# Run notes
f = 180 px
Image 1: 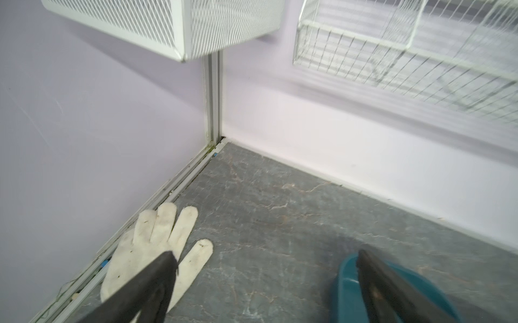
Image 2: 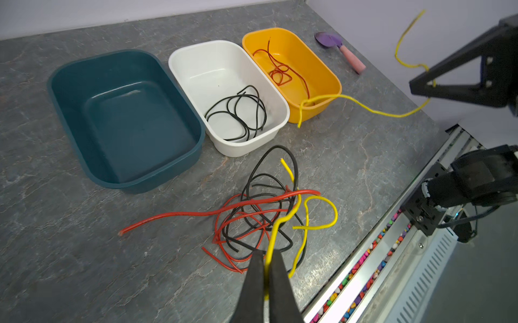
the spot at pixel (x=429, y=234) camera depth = 0.37 metres
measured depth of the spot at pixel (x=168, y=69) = 0.42 metres
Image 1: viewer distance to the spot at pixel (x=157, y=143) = 0.36 metres
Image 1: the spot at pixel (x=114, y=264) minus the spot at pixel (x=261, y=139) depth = -0.26 metres
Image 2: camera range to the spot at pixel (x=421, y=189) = 0.41 metres
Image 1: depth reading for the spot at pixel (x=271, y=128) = 0.50 metres
